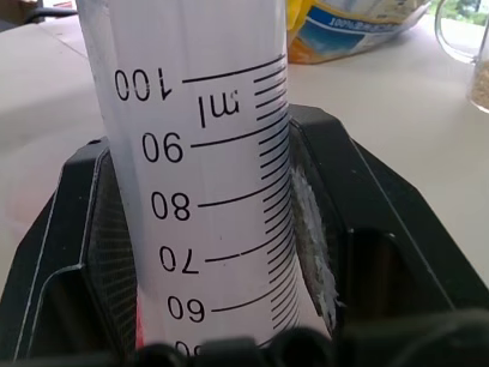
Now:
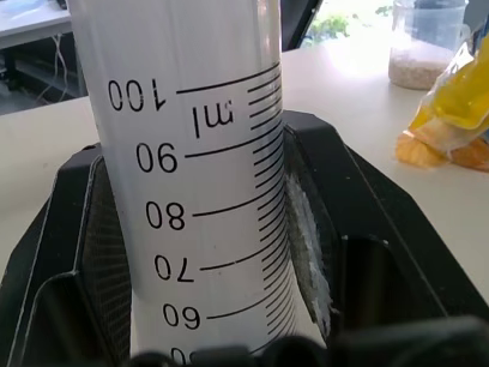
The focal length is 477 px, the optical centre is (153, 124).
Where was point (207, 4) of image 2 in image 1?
moved
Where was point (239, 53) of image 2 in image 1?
moved
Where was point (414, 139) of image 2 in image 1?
hidden
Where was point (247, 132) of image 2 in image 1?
moved
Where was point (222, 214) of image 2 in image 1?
moved
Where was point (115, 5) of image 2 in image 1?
moved
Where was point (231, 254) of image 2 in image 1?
moved
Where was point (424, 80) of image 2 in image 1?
hidden
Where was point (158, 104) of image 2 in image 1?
moved
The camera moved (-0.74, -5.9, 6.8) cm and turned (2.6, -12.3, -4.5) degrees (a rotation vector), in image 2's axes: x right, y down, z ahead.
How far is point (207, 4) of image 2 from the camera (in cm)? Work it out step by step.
In image 1: it moved, so can't triangulate
Depth ≈ 6.6 cm
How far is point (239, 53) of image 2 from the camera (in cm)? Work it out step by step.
In image 1: it moved, so can't triangulate
Depth ≈ 6.9 cm
